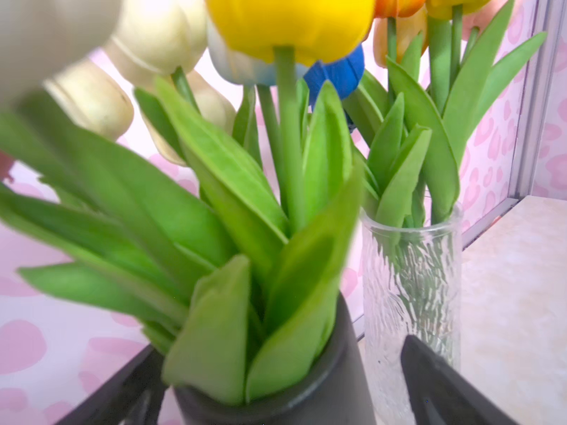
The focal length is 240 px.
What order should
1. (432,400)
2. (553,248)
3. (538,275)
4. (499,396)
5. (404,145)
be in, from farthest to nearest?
(553,248) > (538,275) > (499,396) > (404,145) > (432,400)

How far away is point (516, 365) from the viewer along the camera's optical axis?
0.25m

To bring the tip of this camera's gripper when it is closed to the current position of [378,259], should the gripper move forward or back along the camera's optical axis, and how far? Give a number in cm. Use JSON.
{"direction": "forward", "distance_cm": 7.9}

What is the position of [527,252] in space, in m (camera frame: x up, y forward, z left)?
(-0.060, 0.377, -0.387)

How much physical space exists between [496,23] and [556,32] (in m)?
0.54

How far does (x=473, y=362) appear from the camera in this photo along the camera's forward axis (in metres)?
0.26

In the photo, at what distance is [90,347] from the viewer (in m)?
0.19

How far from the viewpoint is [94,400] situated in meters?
0.06

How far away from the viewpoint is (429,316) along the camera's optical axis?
18.1 centimetres

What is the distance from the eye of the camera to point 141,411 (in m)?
0.08

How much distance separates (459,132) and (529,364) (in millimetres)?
257

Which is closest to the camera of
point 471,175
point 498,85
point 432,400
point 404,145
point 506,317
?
point 432,400

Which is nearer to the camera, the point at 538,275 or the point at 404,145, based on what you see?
the point at 404,145

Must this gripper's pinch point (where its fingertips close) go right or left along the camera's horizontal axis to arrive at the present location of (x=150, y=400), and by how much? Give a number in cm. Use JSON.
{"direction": "left", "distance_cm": 4.4}

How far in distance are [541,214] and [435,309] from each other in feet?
1.54

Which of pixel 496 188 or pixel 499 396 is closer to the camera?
pixel 499 396

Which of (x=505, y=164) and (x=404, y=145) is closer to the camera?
(x=404, y=145)

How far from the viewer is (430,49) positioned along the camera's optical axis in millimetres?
153

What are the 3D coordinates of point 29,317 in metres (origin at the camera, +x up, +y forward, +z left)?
(-0.068, 0.166, 0.177)

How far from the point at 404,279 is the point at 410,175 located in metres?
0.08

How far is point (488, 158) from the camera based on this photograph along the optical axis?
1.547 ft

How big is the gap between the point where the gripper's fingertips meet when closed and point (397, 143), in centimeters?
12.1

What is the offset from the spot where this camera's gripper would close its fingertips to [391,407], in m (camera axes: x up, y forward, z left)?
(-0.116, 0.123, -0.100)

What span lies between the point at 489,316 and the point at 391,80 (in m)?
0.32

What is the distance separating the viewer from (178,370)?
0.06 meters

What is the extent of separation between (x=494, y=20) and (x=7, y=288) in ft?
1.10

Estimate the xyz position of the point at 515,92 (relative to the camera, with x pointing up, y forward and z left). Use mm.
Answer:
(223, 471, -461)
